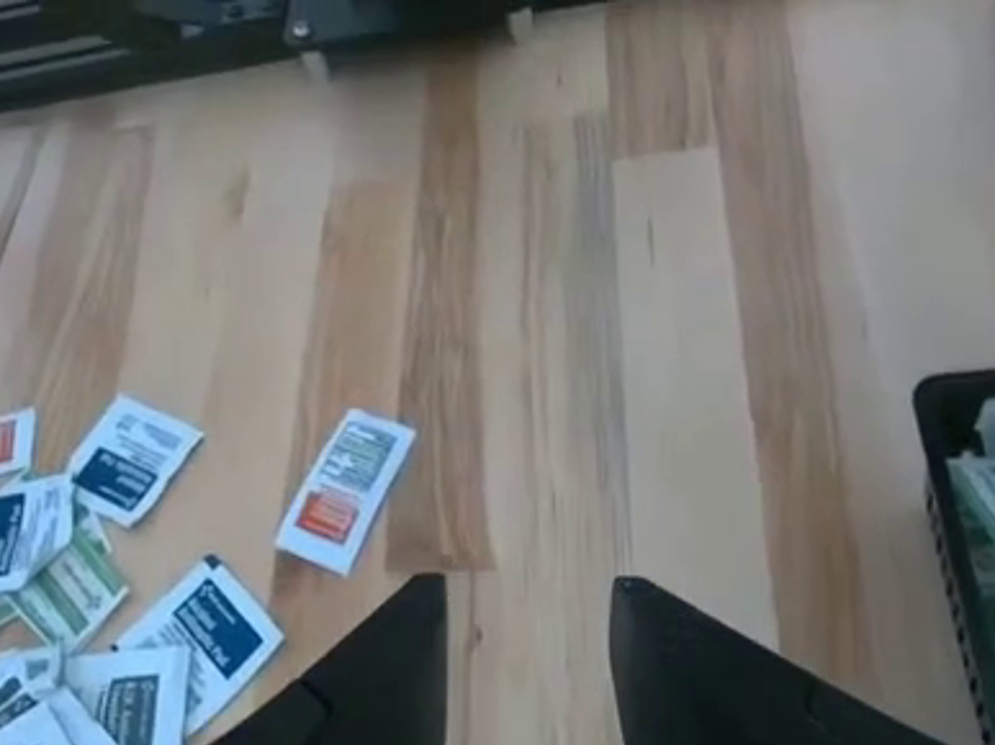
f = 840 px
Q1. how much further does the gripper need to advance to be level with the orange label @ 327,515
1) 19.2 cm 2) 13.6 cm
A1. 1)

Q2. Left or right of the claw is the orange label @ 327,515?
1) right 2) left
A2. 2)

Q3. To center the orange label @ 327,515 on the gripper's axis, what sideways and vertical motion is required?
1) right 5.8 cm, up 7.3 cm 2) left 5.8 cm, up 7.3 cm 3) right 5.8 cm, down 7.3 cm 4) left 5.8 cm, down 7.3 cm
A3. 4)

